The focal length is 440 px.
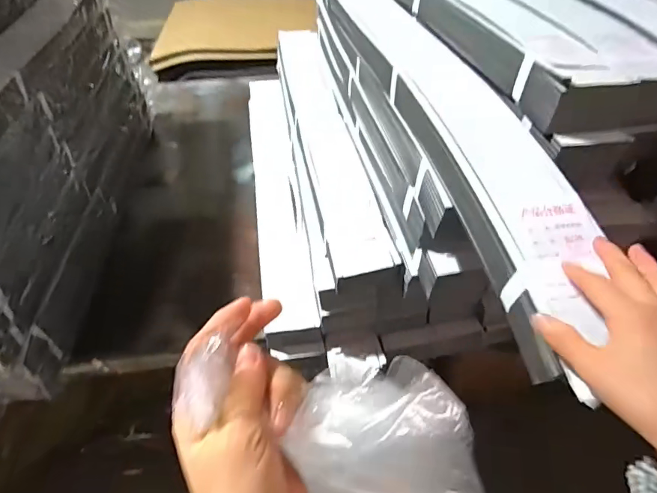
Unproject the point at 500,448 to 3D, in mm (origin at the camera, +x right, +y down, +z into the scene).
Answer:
(548, 642, 1412)

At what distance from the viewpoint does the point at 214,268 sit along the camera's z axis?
1.189 metres

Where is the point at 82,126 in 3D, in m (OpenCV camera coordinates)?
(-0.562, -0.275, 1.014)

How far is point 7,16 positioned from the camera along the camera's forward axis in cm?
93.9

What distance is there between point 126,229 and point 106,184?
12.9cm

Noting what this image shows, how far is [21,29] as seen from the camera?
934mm

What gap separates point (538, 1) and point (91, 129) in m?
0.983

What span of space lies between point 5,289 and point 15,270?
0.140 ft

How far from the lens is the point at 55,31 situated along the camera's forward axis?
953mm

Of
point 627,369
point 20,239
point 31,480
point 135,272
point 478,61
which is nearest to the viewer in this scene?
point 627,369

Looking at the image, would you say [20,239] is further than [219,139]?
No

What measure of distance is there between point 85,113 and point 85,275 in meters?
0.376

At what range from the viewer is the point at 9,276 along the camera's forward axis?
73.4 cm

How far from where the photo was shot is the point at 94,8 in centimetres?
111.3

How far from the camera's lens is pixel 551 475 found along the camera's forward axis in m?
1.288

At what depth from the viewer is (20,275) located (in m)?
0.767

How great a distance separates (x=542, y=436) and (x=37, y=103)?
1.541 meters

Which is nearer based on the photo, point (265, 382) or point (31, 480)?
point (265, 382)

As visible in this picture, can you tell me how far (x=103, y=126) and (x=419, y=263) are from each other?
2.947 ft

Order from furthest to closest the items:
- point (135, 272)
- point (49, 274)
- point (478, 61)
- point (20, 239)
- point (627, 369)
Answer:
point (135, 272)
point (49, 274)
point (20, 239)
point (478, 61)
point (627, 369)

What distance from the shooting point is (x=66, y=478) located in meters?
1.538

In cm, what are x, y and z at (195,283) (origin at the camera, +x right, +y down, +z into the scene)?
(-35.7, 9.9, 118.6)

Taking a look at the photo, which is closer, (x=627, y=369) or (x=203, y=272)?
(x=627, y=369)
